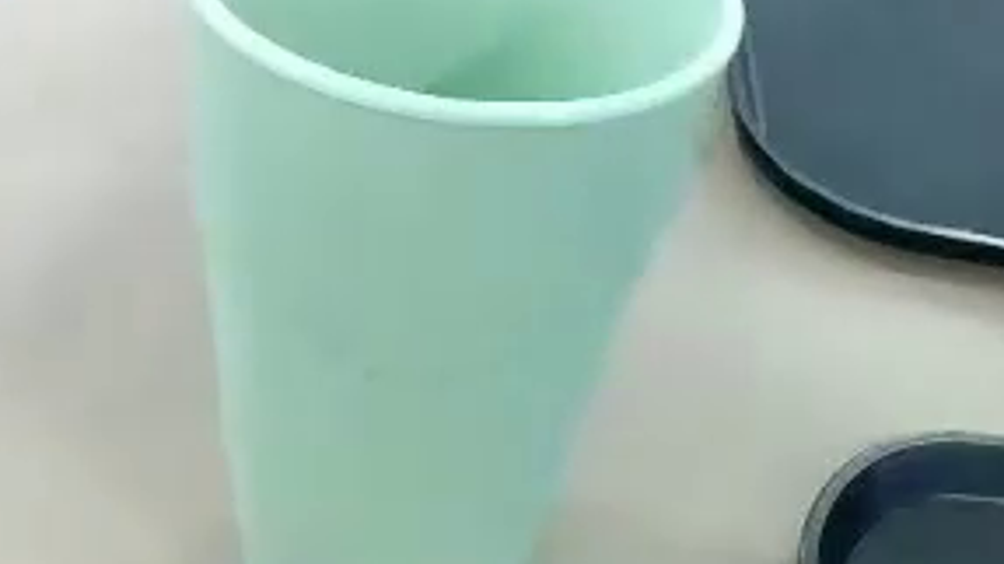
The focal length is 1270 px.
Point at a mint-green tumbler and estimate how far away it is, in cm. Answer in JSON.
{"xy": [460, 43], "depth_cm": 24.0}
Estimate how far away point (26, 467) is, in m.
0.292
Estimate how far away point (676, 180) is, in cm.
19.7
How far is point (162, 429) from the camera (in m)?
0.311
